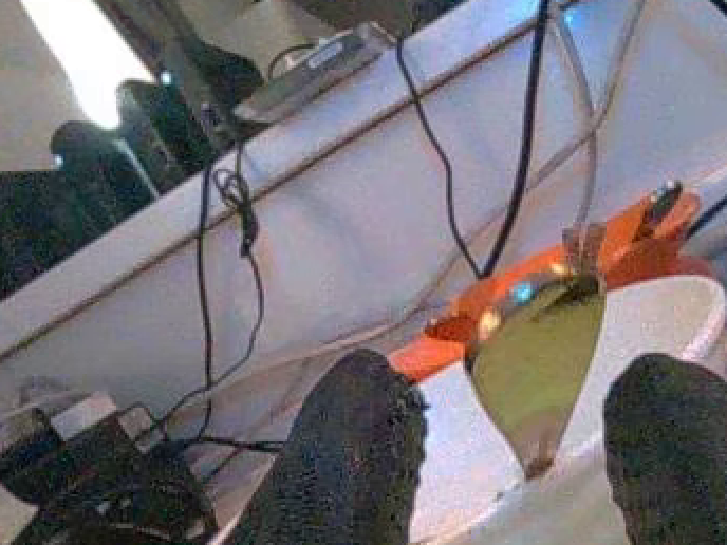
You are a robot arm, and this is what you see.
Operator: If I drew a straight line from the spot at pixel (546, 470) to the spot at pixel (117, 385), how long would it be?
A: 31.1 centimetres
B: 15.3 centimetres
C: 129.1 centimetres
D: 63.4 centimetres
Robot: D
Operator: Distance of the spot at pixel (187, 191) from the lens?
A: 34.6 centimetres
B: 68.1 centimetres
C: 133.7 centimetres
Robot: B
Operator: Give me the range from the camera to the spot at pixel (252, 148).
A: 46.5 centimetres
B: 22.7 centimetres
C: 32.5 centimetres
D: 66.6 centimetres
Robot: D
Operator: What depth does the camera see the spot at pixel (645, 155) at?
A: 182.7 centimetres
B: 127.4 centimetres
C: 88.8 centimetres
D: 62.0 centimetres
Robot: D
